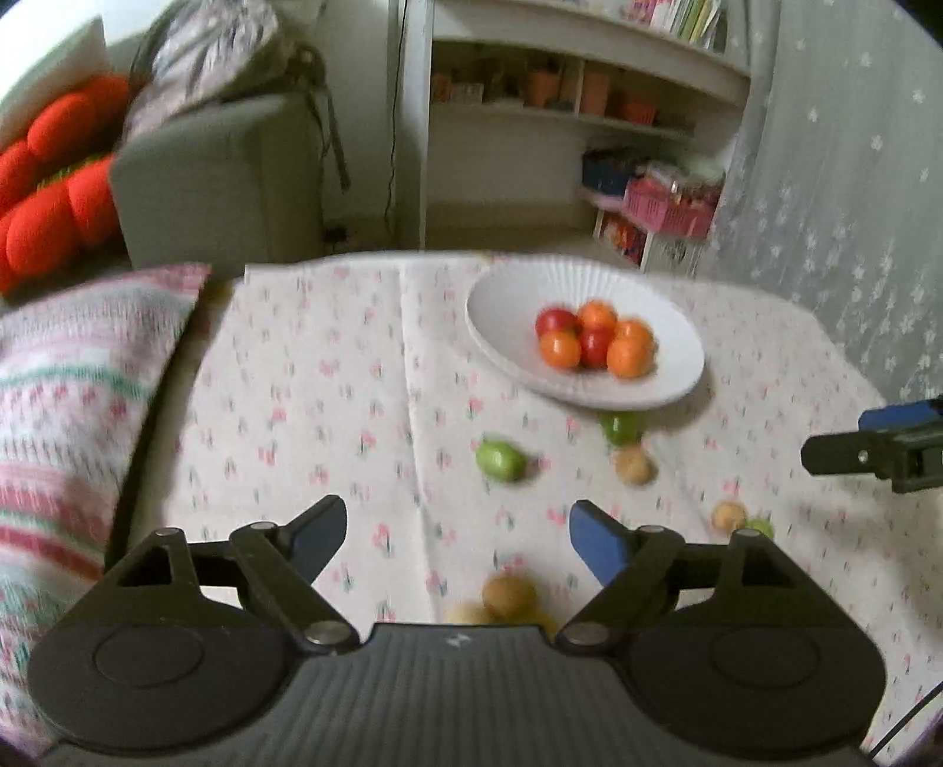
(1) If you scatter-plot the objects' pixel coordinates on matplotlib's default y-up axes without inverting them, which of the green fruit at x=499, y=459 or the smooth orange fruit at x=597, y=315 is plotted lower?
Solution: the smooth orange fruit
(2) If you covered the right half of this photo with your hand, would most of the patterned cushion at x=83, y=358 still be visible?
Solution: yes
